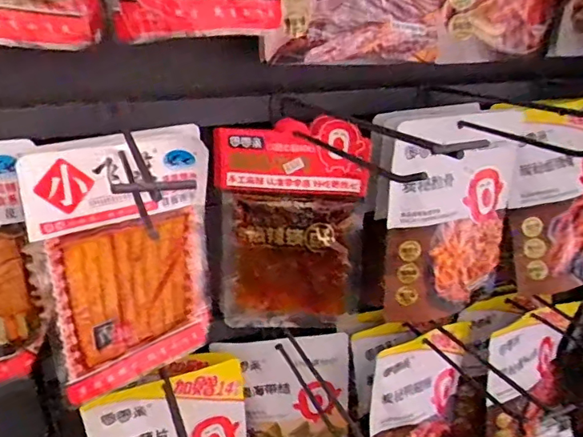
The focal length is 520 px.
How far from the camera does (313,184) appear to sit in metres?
0.567

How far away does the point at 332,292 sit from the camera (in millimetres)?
614

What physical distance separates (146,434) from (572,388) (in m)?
0.649

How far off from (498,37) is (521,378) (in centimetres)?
48.3

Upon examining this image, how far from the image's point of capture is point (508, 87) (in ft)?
2.319

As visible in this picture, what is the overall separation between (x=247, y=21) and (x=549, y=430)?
832mm

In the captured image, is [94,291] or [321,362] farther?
[321,362]

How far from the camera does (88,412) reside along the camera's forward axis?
0.554 meters

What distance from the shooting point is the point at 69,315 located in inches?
18.58

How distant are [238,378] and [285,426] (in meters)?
0.131

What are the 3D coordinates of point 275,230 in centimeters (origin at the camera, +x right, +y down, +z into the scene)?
(-1.8, 1.3, 58.3)

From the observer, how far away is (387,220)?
580 millimetres

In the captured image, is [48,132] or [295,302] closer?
[48,132]

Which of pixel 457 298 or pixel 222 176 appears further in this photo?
pixel 457 298

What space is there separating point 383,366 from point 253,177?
281 mm

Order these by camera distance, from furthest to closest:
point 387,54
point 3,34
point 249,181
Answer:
point 249,181, point 387,54, point 3,34

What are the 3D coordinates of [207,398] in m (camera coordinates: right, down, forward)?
(-0.097, 0.207, 0.595)

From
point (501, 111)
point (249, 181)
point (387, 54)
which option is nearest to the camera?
point (387, 54)

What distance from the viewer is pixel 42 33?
15.74 inches

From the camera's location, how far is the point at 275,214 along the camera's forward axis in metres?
0.575

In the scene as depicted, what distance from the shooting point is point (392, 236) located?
1.933 feet

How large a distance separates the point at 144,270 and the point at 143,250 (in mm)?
21

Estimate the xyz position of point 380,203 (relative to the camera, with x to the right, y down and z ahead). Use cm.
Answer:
(9.8, -1.6, 56.8)
